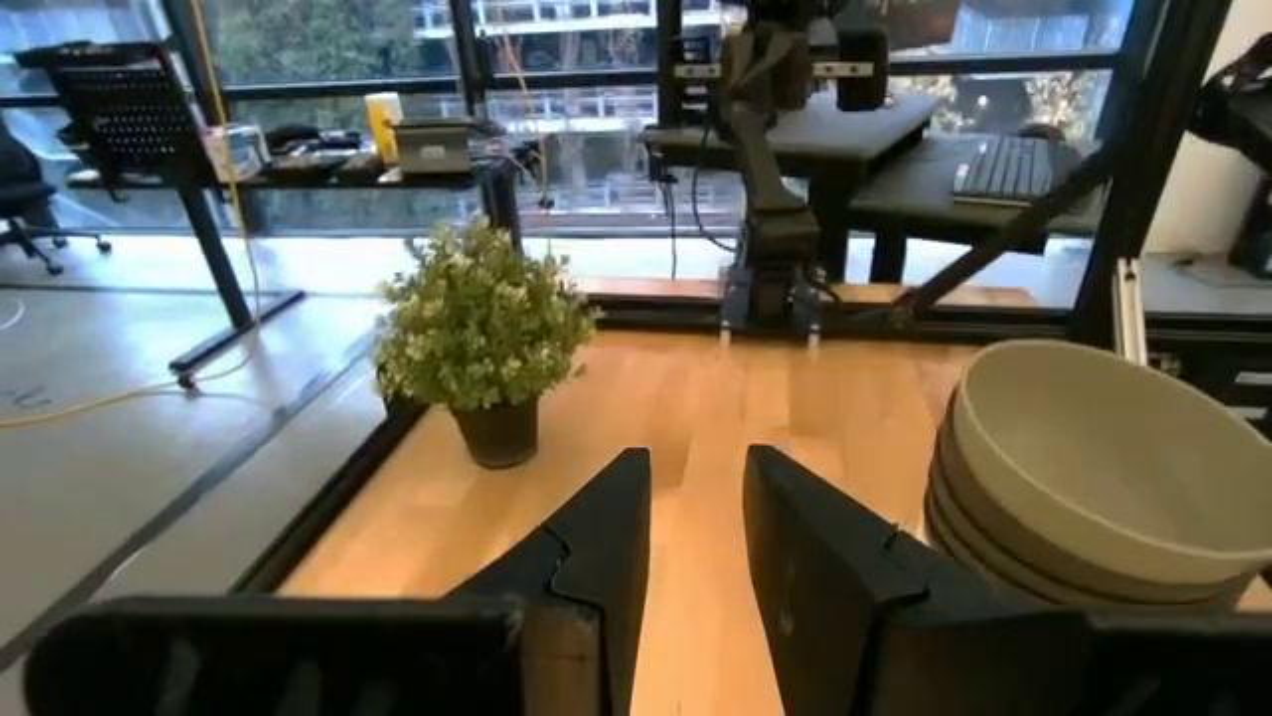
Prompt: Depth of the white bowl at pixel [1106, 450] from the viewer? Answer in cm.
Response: 37.9 centimetres

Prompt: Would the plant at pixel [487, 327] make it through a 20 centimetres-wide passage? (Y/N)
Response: Y

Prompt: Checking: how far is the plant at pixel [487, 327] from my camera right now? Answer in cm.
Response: 51.0 centimetres

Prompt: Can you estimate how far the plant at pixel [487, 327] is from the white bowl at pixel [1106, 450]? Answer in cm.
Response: 42.7 centimetres

